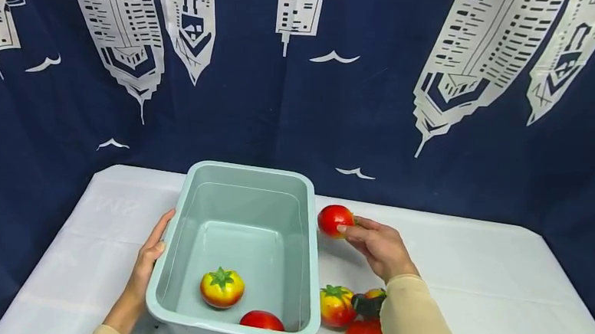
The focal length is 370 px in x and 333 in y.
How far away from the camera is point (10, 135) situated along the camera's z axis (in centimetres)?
48.5

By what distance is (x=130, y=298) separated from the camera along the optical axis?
503 millimetres

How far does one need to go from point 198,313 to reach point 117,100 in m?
0.489

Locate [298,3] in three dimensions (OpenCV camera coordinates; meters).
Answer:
(0.002, -0.281, 0.555)

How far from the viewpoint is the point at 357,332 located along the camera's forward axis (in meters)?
0.637

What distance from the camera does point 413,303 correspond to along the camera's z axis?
519 millimetres

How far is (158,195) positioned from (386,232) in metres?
0.492

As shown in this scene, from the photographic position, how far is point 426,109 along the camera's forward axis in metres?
0.716

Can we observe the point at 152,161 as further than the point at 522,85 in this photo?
Yes

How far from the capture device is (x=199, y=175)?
0.664 m

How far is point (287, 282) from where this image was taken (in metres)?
0.711

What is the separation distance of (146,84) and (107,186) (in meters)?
0.307

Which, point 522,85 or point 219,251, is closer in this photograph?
point 522,85

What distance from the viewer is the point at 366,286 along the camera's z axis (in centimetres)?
77.1

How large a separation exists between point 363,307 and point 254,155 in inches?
14.48

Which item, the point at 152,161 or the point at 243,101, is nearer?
the point at 243,101

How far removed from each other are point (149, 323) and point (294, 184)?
0.362 metres

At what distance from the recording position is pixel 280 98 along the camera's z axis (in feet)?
2.256

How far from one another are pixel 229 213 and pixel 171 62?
362 millimetres

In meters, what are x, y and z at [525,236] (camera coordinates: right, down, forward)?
(0.476, 0.159, 0.935)

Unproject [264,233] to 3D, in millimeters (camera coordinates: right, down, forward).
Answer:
(-71, 153, 779)
